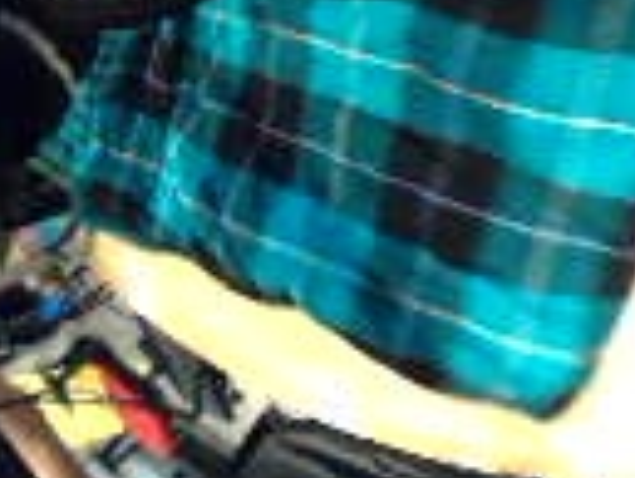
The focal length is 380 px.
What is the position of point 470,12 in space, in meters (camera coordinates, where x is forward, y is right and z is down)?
(0.120, 0.055, -0.086)

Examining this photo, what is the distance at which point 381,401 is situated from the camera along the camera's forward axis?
21.7 centimetres

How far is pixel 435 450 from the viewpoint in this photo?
0.20 meters

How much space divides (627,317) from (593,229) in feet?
0.15

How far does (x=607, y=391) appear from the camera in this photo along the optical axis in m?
0.14

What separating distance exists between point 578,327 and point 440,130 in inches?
4.05

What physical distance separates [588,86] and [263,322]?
22.5 cm

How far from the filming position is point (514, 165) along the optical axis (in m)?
0.13

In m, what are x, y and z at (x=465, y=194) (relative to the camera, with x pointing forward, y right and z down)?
(0.149, 0.059, -0.016)

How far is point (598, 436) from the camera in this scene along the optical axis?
148 millimetres

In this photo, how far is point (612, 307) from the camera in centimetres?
12.7

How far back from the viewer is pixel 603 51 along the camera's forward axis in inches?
3.74

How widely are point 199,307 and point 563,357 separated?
0.23m

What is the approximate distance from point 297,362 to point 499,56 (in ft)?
0.68

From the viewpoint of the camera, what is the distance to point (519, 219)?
0.14m

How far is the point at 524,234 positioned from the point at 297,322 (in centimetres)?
14.4

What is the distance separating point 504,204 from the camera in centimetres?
13.9

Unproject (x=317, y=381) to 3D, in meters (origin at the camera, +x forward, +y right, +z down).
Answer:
(0.243, -0.004, 0.087)
